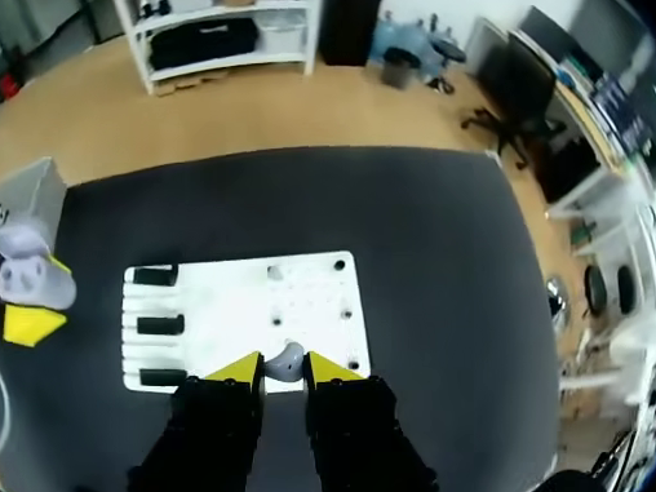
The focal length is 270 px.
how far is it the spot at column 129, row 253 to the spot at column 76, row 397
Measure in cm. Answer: The distance of the spot at column 129, row 253 from the spot at column 76, row 397 is about 23.1 cm.
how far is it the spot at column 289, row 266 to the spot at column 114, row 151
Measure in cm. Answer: The distance of the spot at column 289, row 266 from the spot at column 114, row 151 is about 163.0 cm.
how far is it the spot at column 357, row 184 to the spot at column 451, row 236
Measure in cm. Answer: The distance of the spot at column 357, row 184 from the spot at column 451, row 236 is about 16.4 cm.
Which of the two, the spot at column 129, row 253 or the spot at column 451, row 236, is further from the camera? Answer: Measured from the camera, the farther of the spot at column 129, row 253 and the spot at column 451, row 236 is the spot at column 451, row 236.
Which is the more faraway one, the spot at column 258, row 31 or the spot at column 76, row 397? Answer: Comparing how far the spot at column 258, row 31 and the spot at column 76, row 397 are from the camera, the farther is the spot at column 258, row 31.
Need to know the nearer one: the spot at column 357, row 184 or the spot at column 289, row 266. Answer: When the spot at column 357, row 184 and the spot at column 289, row 266 are compared by distance to the camera, the closer is the spot at column 289, row 266.
